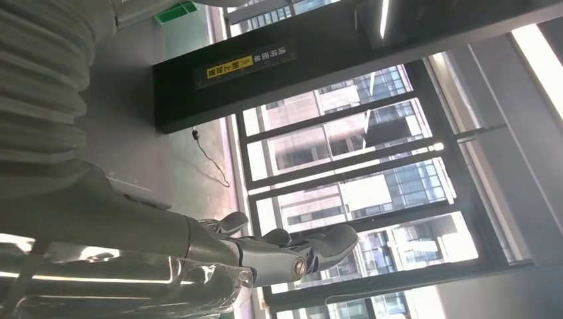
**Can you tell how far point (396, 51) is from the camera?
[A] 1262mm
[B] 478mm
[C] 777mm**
[B] 478mm

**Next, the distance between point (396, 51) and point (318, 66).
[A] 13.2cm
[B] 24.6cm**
[A] 13.2cm

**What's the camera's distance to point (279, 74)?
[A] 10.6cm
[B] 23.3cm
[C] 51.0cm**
[C] 51.0cm

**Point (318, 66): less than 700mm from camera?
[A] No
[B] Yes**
[B] Yes

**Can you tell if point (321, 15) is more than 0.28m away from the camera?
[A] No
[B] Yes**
[B] Yes

